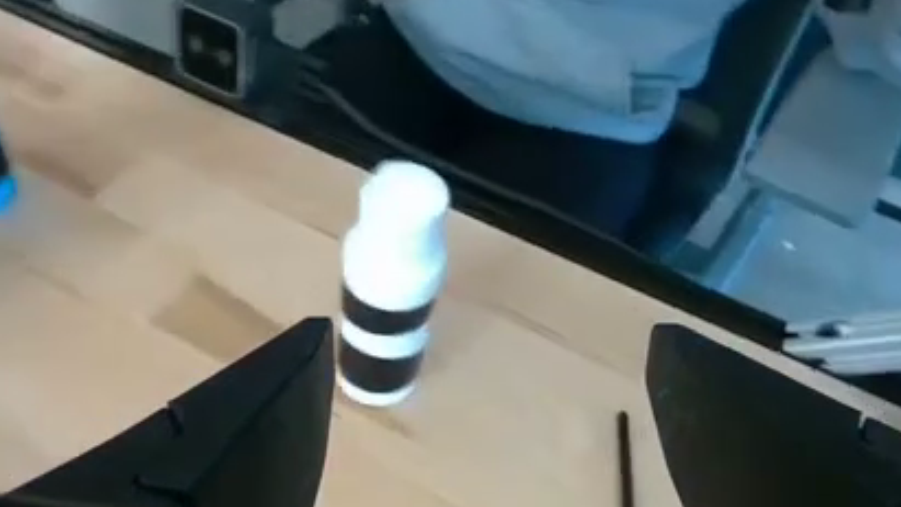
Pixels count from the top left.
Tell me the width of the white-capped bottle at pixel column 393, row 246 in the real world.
1.3 inches

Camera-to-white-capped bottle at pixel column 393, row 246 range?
8.5 inches

